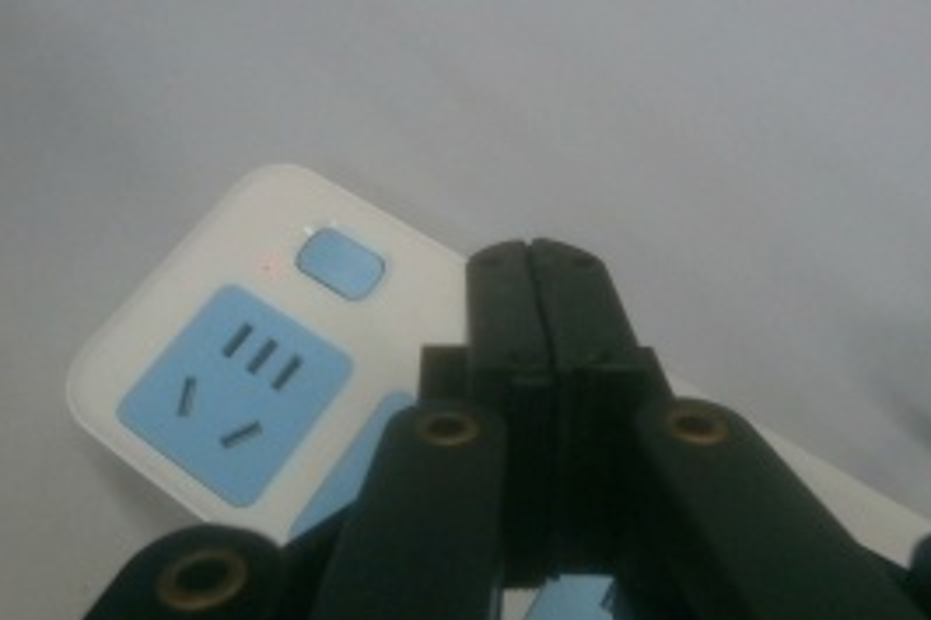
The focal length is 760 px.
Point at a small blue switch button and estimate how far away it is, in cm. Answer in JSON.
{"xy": [341, 260], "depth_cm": 16.0}
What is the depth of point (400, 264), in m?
0.160
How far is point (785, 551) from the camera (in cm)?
5.5
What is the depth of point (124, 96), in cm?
21.6
